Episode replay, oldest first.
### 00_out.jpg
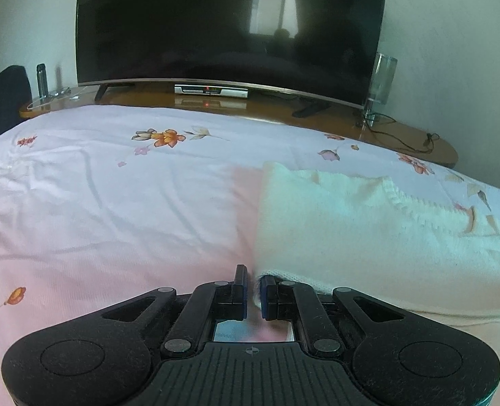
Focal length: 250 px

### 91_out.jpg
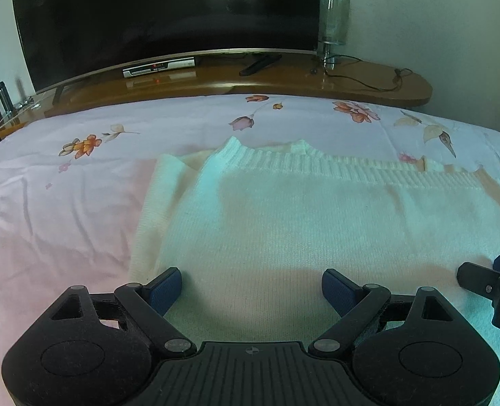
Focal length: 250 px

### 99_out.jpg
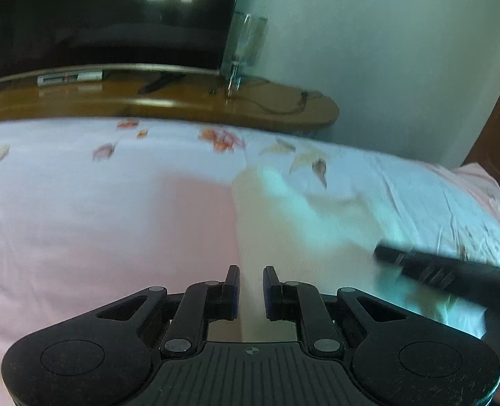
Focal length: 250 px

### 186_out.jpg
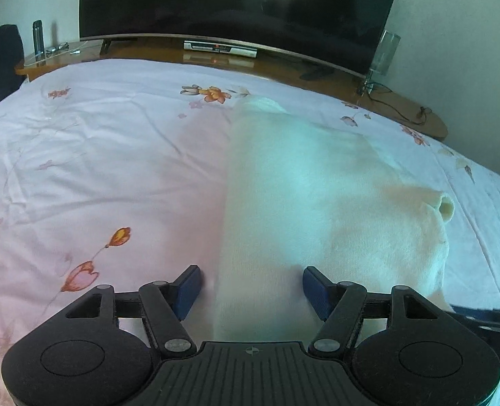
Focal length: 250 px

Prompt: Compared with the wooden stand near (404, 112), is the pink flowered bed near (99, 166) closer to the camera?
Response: Yes

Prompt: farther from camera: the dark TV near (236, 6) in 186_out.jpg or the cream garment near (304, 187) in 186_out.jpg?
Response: dark TV

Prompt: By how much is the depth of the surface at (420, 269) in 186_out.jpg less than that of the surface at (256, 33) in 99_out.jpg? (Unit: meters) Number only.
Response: 0.600

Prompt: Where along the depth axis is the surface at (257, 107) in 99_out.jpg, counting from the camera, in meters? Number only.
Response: 0.725

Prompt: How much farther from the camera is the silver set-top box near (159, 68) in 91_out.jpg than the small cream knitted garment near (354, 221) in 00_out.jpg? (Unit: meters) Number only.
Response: 0.545

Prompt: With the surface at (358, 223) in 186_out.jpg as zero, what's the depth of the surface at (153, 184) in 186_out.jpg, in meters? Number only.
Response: 0.029

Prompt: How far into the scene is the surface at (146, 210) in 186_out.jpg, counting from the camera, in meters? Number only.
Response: 0.179

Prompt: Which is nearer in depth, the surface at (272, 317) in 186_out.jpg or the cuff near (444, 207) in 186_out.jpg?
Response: surface at (272, 317) in 186_out.jpg

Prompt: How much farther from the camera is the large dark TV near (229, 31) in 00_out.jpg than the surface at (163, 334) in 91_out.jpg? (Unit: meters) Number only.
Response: 0.621

